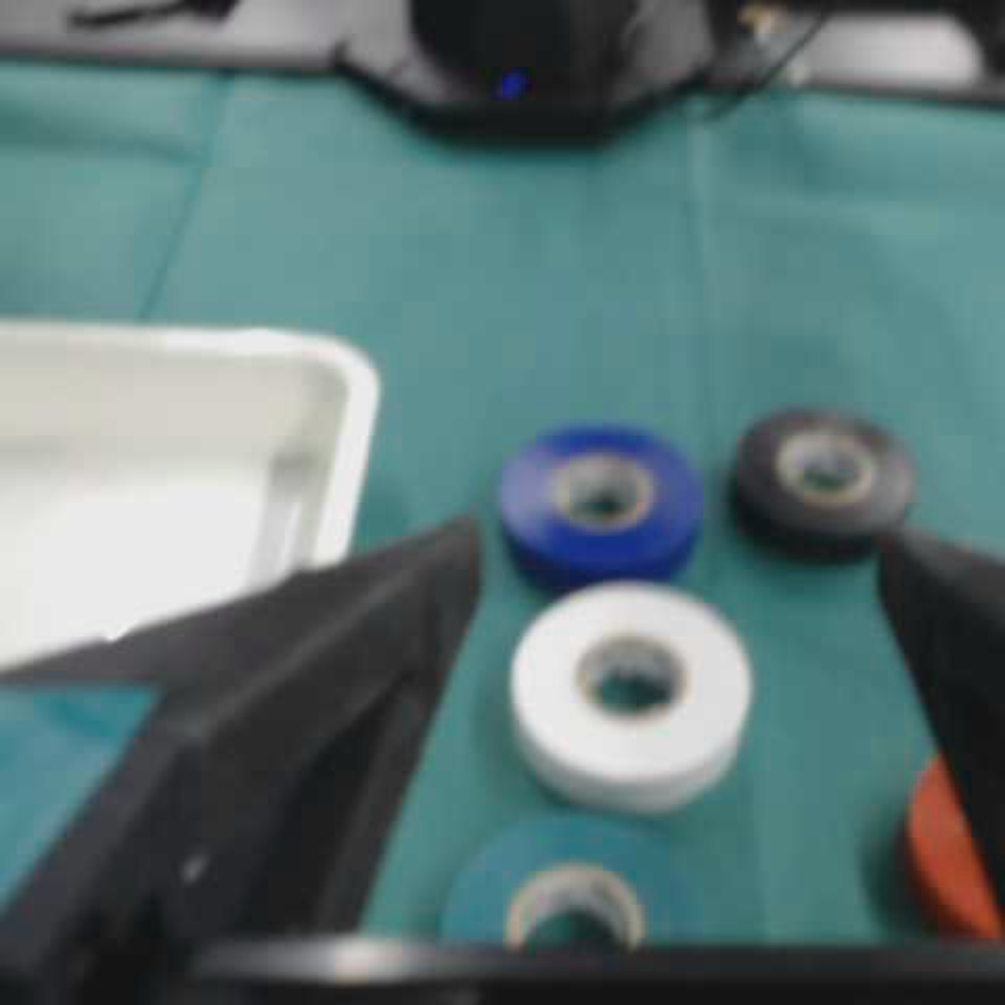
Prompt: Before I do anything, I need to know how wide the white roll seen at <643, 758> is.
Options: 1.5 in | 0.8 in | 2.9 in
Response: 2.9 in

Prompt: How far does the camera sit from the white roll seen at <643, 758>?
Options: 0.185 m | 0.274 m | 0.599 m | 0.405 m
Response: 0.405 m

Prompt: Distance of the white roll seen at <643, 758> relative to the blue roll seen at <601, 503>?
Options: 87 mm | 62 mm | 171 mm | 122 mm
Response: 122 mm

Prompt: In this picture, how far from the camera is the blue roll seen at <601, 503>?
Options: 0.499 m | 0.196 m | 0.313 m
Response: 0.499 m

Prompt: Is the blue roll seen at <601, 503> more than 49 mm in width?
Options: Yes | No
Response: Yes

